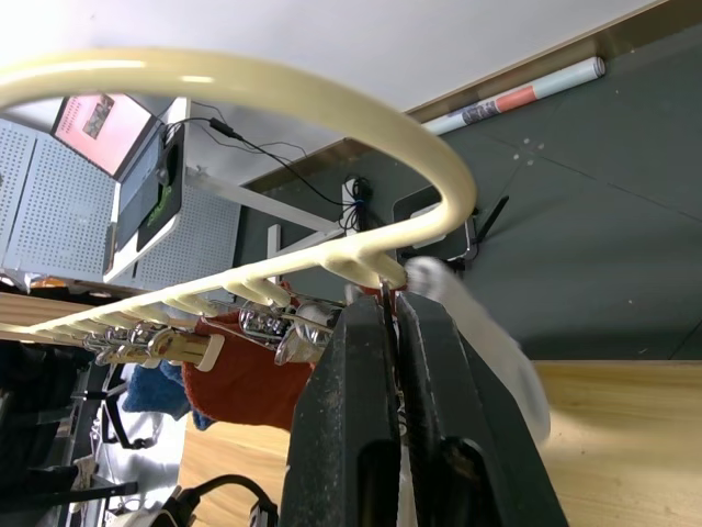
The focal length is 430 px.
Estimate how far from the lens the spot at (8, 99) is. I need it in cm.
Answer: 7.3
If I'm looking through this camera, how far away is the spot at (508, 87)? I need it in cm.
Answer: 110.5
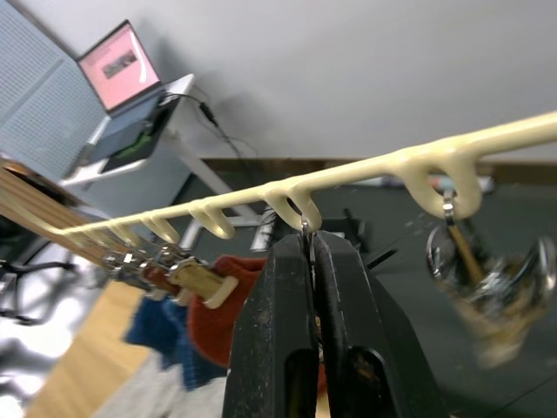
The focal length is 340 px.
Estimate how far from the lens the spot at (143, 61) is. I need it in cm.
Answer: 116.0
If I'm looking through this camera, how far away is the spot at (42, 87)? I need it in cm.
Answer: 140.8
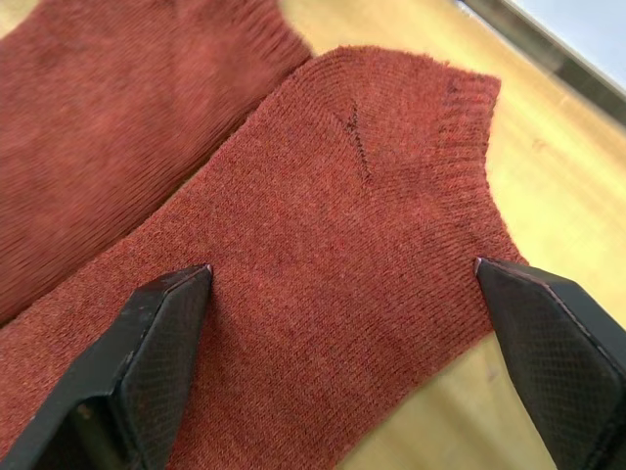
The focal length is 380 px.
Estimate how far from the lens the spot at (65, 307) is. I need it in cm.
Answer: 9.8
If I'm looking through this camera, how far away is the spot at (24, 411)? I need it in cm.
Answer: 9.1
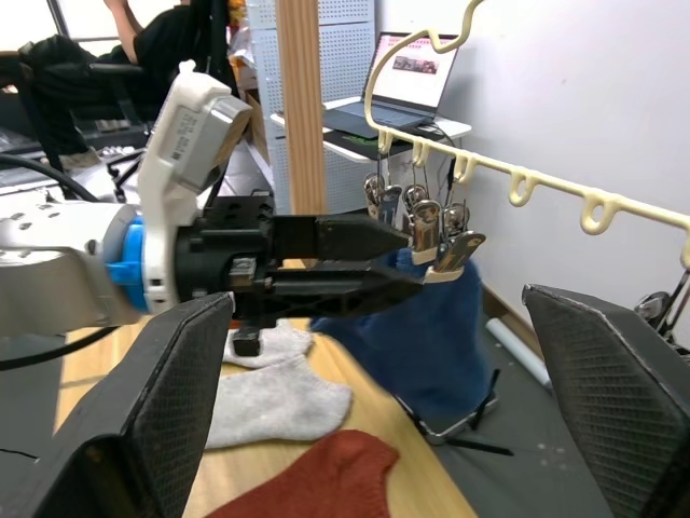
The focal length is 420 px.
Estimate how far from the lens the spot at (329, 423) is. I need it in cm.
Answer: 36.6
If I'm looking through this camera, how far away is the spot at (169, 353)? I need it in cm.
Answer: 7.2
